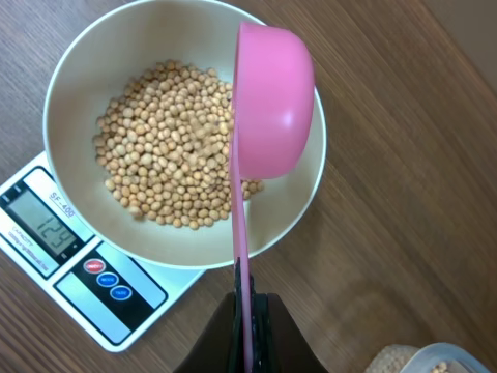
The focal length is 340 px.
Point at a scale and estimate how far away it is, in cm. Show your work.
Pixel: (114, 290)
Edge pixels: (14, 174), (160, 316)
Span in the image = sqrt((160 - 14)^2 + (316 - 174)^2) = 204 px
Actual span ≈ 15.2 cm
Depth = focal length * actual span / span in the image = 340 * 15.2 / 204 = 25.3 cm
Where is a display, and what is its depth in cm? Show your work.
Pixel: (26, 206)
Edge pixels: (17, 198), (66, 247)
Span in the image = sqrt((66 - 17)^2 + (247 - 198)^2) = 69 px
Actual span ≈ 5.1 cm
Depth = focal length * actual span / span in the image = 340 * 5.1 / 69 = 25.1 cm
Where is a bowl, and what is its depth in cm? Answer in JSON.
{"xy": [153, 31], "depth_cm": 22.0}
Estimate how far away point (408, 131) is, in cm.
36.4
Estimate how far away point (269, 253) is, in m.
0.308
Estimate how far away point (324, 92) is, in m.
0.343
